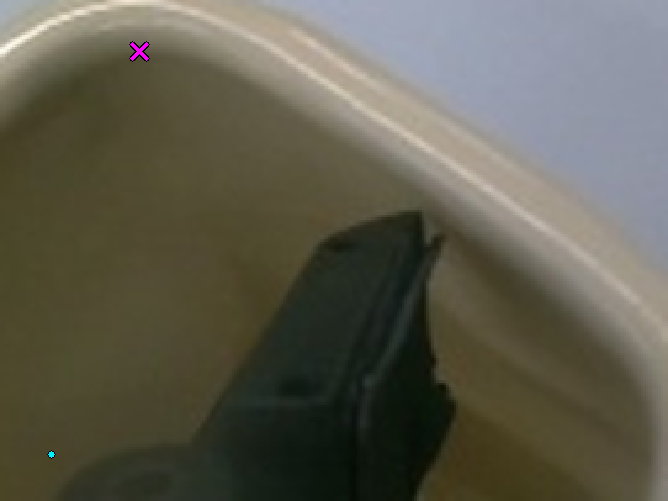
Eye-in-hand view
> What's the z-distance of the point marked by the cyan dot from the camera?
5 inches.
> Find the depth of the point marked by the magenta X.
4 inches.
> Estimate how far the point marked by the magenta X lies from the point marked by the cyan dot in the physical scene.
2 inches.
